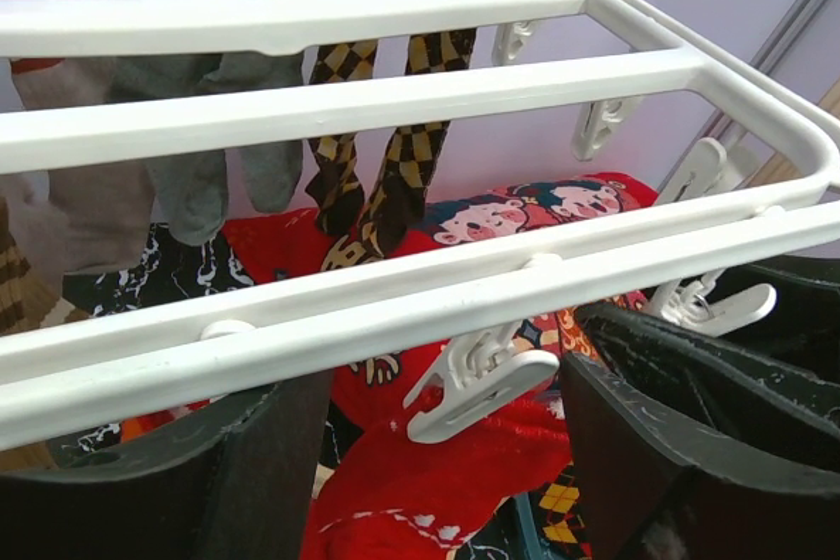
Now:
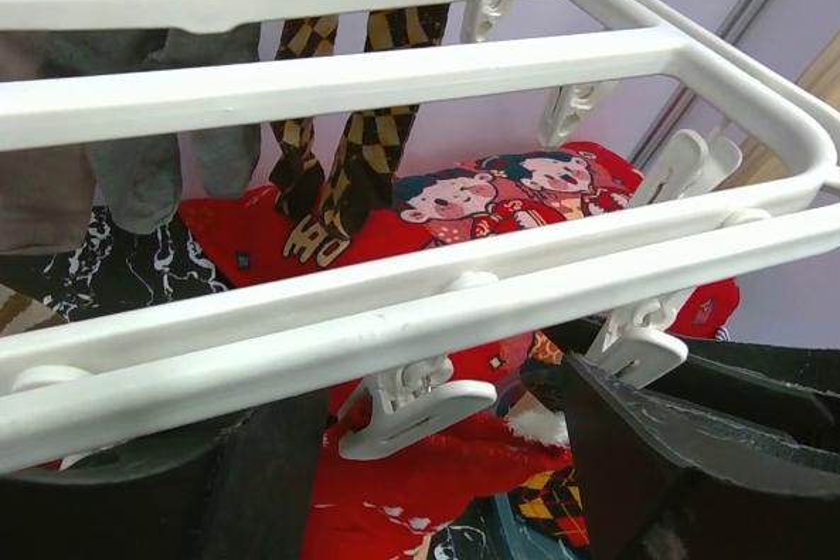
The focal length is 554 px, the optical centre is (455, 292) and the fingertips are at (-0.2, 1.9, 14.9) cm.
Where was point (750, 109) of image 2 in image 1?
[764, 121]
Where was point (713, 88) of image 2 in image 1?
[731, 102]
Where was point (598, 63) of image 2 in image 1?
[625, 80]
